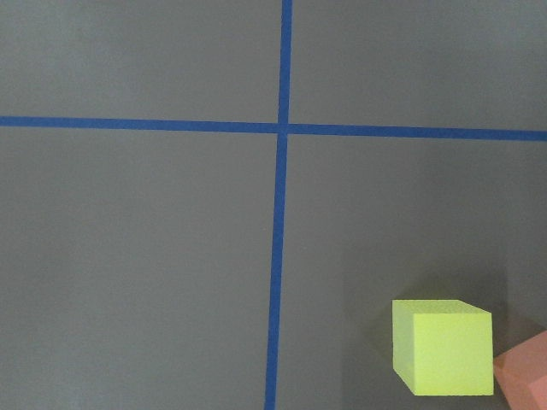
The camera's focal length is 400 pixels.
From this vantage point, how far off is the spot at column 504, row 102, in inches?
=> 15 in.
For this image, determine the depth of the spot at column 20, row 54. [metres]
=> 0.39 m.
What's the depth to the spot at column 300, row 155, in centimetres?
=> 38 cm.
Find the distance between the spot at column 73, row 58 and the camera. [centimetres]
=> 39 cm.
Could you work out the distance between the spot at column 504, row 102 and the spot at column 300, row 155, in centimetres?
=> 20 cm.
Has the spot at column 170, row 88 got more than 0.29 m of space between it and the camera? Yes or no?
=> Yes.
